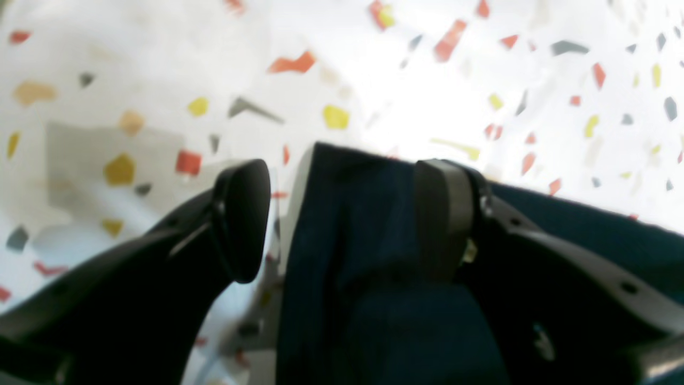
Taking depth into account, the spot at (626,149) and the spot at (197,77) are 8.9 inches apart.
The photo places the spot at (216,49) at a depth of 4.6 inches.
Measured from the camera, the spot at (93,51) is 4.3 inches away.
